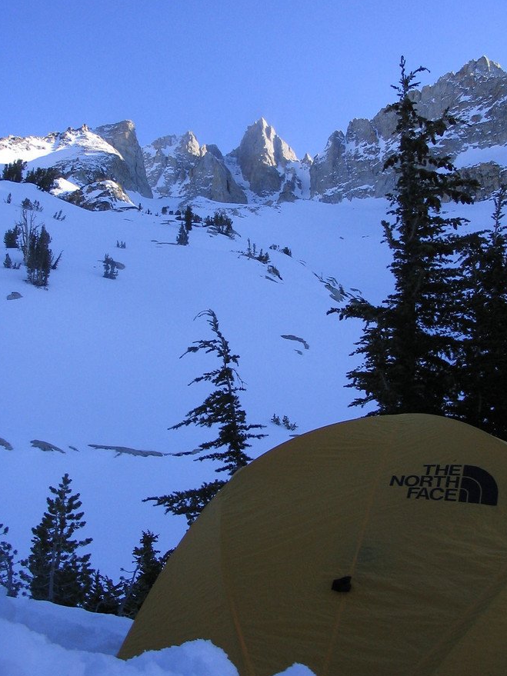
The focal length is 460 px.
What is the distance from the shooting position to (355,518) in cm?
306

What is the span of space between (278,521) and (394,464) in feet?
3.09

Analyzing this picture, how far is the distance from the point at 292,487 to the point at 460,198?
18.6 feet

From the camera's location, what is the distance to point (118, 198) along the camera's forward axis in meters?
44.9

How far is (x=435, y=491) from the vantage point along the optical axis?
10.1 ft

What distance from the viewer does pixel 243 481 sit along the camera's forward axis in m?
3.82

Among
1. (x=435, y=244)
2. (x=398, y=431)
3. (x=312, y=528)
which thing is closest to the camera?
(x=312, y=528)

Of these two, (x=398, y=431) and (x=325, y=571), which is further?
(x=398, y=431)

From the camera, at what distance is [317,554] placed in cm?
288

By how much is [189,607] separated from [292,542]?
2.42 ft

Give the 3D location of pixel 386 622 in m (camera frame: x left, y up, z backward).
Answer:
(-0.68, -1.45, -2.40)

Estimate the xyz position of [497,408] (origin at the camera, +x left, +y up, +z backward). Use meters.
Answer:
(-3.47, -1.00, -6.65)

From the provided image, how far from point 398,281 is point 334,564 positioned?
5242 mm

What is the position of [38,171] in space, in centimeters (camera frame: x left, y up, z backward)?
(1712, 1326, -3648)

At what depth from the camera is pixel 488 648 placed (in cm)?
215

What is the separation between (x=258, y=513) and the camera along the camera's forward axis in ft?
11.1

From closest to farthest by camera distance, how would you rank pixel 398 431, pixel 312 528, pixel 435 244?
pixel 312 528 < pixel 398 431 < pixel 435 244

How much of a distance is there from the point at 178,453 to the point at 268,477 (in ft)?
21.9

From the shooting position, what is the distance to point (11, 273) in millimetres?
17479

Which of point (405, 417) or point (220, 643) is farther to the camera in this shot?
point (405, 417)

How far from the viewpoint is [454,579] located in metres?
2.51

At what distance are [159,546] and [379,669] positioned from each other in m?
5.25

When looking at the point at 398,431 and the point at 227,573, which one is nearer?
the point at 227,573
